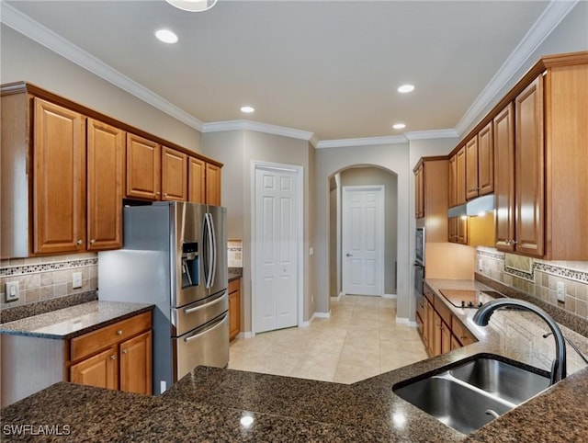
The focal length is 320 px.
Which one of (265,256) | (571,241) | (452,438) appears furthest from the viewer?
(265,256)

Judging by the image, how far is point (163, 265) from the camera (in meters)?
2.56

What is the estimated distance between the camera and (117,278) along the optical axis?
2.66 metres

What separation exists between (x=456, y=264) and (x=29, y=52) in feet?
14.8

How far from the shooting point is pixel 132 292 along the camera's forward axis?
2.63 meters

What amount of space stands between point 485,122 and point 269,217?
112 inches

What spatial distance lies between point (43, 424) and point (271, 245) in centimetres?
385

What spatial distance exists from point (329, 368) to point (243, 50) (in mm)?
3109

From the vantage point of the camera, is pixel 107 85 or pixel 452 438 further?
pixel 107 85

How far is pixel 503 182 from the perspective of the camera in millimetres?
2113

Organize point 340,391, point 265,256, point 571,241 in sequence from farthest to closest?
point 265,256 → point 571,241 → point 340,391

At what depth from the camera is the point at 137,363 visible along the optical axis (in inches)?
95.4

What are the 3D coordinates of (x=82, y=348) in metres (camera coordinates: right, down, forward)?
(-1.28, 0.77, 1.96)

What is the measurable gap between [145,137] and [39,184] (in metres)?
1.04

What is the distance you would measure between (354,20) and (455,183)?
6.93ft

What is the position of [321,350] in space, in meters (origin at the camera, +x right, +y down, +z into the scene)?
(0.32, 1.55, 3.89)

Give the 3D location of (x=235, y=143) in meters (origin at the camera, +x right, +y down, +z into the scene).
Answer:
(-0.79, -1.05, 4.37)

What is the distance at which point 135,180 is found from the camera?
2.74 m

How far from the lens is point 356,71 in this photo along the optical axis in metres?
2.91

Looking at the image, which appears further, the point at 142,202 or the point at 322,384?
the point at 142,202

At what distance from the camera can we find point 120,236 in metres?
2.61

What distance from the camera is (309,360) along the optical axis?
3592 mm

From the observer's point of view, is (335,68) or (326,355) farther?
(326,355)
